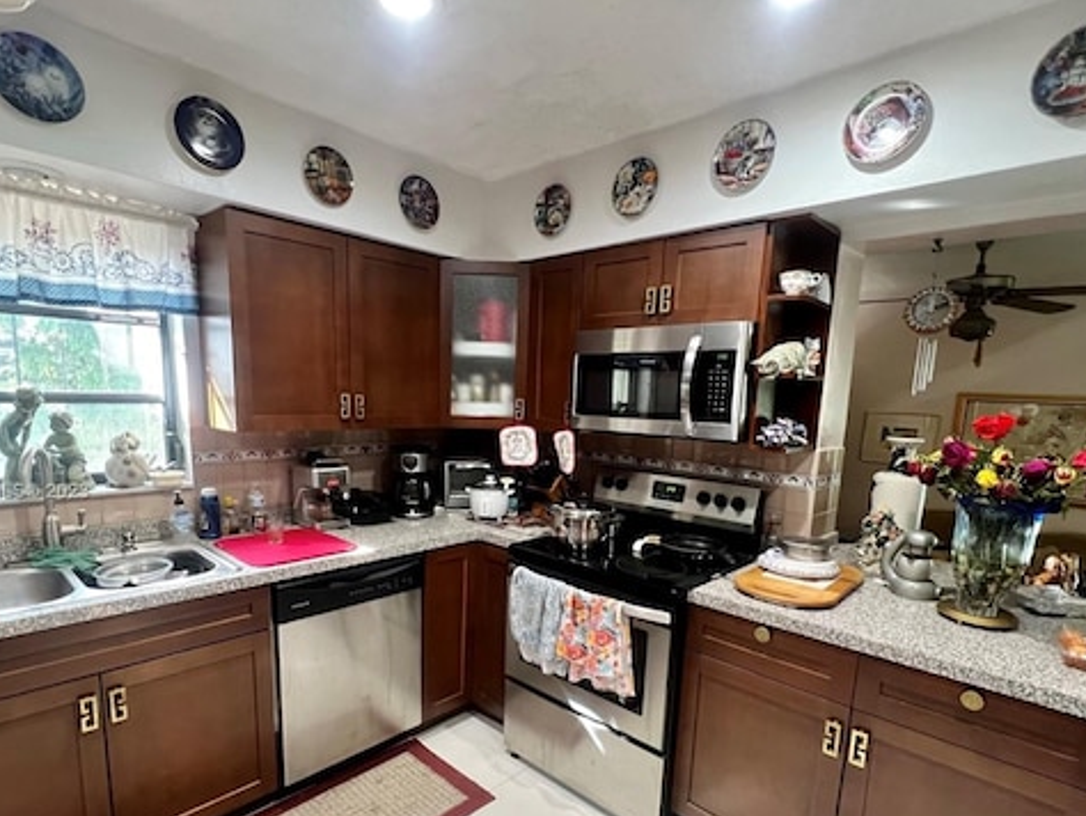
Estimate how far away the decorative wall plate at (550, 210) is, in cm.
252.5
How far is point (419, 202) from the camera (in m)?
2.49
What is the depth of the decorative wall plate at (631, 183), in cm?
224.2
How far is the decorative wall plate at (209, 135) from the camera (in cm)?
187.4
